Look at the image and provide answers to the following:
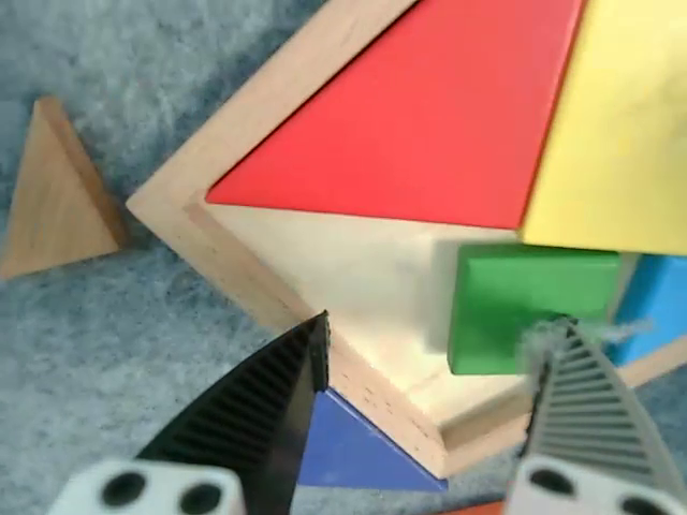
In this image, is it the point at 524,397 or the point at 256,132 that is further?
the point at 524,397

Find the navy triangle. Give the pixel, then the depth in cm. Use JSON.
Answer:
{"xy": [365, 456], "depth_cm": 14.3}

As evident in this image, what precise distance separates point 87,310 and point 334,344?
0.220 feet

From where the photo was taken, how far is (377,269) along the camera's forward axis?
0.390 ft

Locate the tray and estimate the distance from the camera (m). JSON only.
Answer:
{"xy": [184, 197], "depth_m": 0.104}

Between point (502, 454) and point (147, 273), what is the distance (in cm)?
11.9

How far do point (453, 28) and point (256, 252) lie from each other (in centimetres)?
6.3

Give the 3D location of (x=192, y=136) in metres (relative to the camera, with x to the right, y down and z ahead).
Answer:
(-0.030, -0.024, 0.097)

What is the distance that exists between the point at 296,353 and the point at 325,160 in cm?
4.4

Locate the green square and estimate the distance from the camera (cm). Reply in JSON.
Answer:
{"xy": [526, 302], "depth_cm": 11.3}

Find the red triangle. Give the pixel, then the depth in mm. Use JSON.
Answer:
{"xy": [429, 119], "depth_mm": 93}

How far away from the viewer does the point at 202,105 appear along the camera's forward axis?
0.103m

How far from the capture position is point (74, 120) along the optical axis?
0.347ft

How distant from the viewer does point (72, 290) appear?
0.419 ft

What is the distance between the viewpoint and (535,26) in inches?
3.34

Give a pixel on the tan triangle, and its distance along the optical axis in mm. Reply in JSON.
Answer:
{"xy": [54, 197], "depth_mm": 104}

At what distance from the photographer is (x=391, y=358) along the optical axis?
0.132 meters

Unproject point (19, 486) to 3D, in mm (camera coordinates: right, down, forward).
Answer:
(-114, 80, 170)

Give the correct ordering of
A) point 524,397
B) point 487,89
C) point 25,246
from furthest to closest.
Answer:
point 524,397 → point 25,246 → point 487,89

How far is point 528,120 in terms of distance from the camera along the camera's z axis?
0.304 ft

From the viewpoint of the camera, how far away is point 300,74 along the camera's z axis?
3.58 inches

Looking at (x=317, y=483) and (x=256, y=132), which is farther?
(x=317, y=483)
